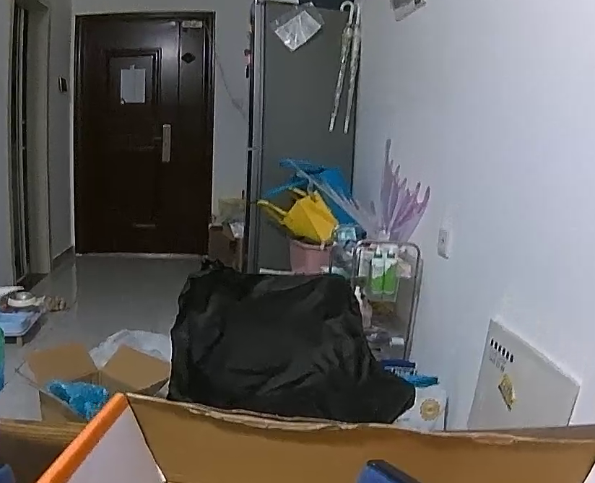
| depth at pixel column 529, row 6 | 118.2 cm |
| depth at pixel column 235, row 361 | 131.9 cm |
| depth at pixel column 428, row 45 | 185.2 cm |
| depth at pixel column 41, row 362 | 158.3 cm |
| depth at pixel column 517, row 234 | 129.2 cm |
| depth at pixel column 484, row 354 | 136.8 cm |
